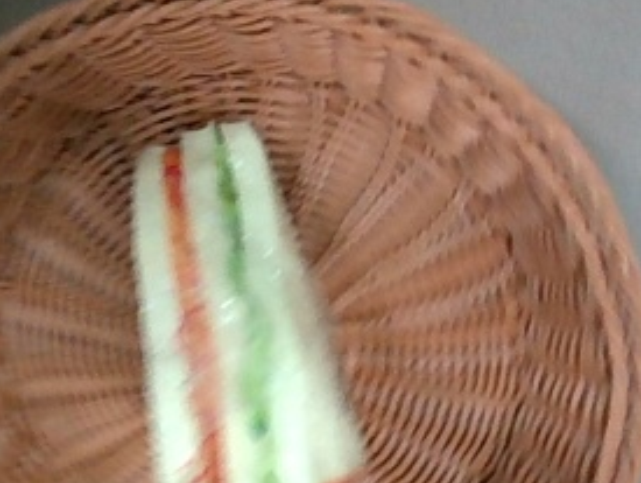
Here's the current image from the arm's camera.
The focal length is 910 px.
camera to the surface at x=75, y=372 distance pls
(Unit: centimeters) Number only.
38.3

Taking depth into account, what's the distance between the surface at x=75, y=372 and the surface at x=544, y=316? (Unit: centimeters) Number only.
19.4

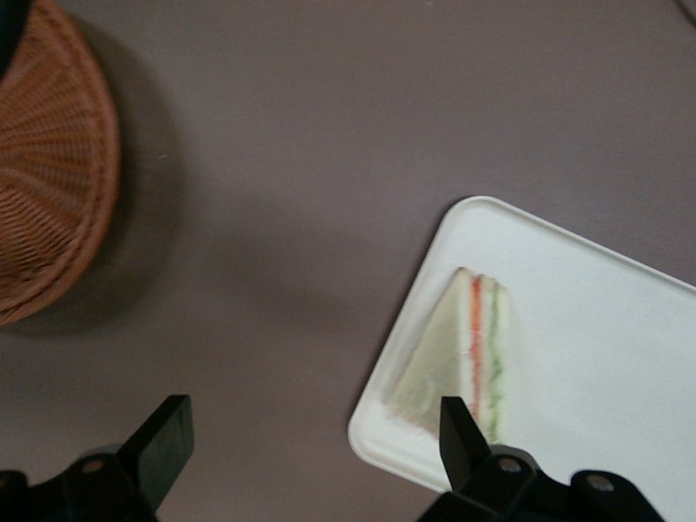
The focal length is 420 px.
camera to the surface at x=550, y=384 distance pls
(Unit: centimeters) Number only.
38.4

Taking depth into account, what's the distance between the surface at x=571, y=442 and the surface at x=514, y=103? (Unit: centimeters) Number only.
31.0

